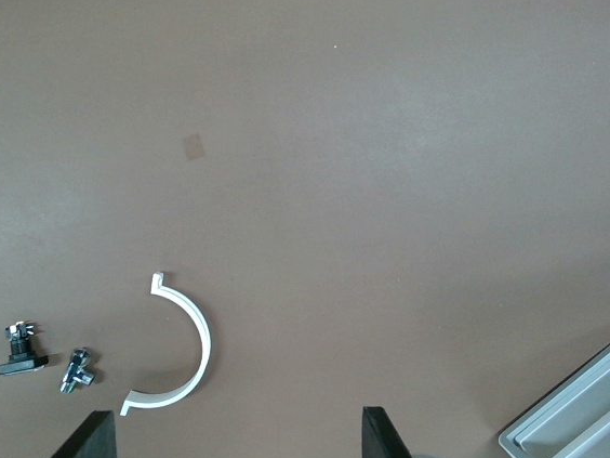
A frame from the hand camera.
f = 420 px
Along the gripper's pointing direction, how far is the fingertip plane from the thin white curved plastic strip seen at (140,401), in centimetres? 37.3 centimetres
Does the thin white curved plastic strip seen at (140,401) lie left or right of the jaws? left
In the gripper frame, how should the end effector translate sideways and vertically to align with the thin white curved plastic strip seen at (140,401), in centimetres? 15.8 centimetres left, then 15.6 centimetres down
